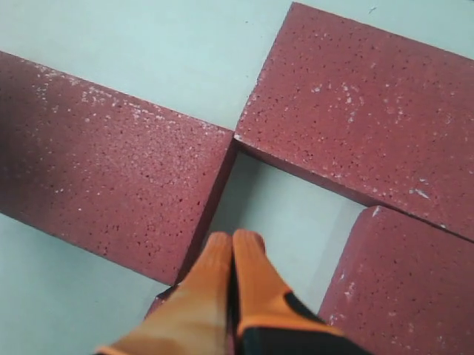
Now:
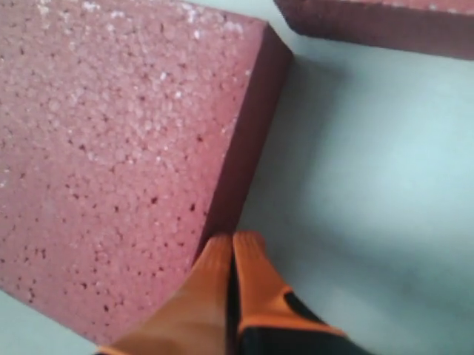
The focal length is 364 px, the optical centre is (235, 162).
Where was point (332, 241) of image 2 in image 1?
hidden
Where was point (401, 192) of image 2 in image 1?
[271, 236]
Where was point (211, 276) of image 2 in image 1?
on the gripper
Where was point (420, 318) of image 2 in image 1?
hidden
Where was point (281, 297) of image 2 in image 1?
on the gripper
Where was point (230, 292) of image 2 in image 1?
on the gripper
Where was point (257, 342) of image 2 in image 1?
on the gripper
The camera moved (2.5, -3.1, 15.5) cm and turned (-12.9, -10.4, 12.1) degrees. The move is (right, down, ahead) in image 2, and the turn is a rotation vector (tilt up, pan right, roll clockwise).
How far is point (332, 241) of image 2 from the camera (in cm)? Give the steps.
Same point in image 1: hidden, so can't triangulate
Estimated depth ~ 15.0 cm
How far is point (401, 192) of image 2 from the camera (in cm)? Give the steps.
Same point in image 1: (271, 236)
Lens distortion: small
Without the rotation = (271, 236) rotated by (12.9, 10.4, -12.1) degrees = (345, 138)
Disparity in x = 345 - 401 = -56 px
Pixels from centre = 345 - 235 = 110 px
Depth = (focal length * move right - pixels from centre * move ahead) / disparity = (364 * 2.5 - 110 * 15.5) / (-56) = (910 - 1705) / (-56) = -795 / (-56) = 14.2 cm
